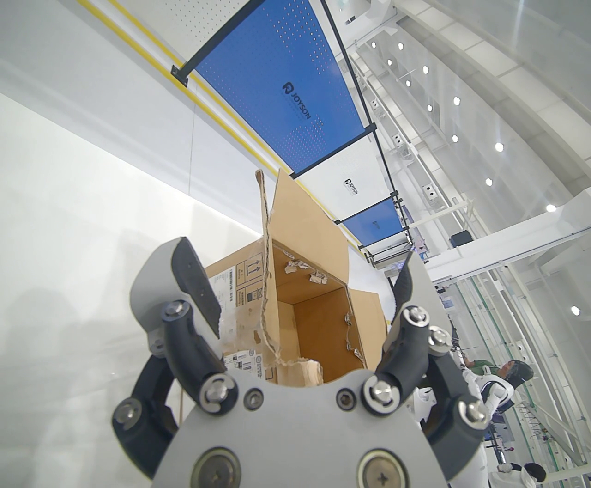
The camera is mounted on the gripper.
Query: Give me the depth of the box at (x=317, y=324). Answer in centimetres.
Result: 53.1 centimetres
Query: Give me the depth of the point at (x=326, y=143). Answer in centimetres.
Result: 235.5 centimetres
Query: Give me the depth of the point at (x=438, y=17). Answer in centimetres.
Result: 534.8 centimetres
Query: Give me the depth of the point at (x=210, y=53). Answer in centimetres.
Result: 151.8 centimetres
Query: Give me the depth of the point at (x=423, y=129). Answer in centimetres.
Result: 644.9 centimetres
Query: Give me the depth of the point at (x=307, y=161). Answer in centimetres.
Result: 253.3 centimetres
